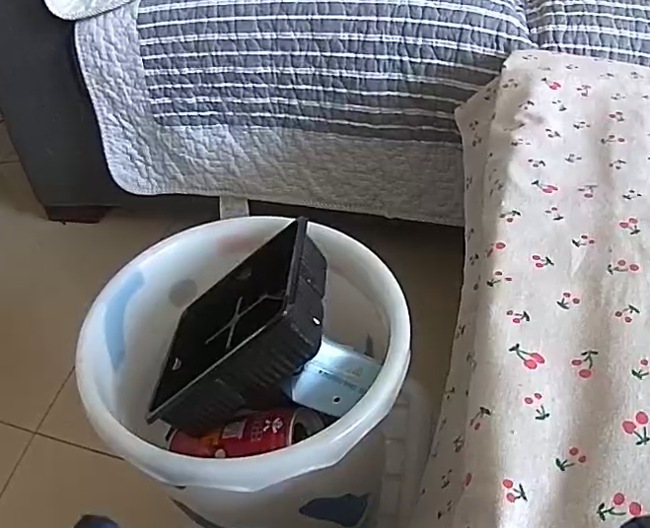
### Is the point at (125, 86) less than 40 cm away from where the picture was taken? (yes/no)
no

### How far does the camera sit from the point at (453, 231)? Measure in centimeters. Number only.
83.4

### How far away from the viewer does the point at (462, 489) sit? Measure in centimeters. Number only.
24.4

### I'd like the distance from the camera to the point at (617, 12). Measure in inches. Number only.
21.0

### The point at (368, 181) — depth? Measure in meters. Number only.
0.717

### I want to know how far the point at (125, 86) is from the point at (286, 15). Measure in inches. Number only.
9.3

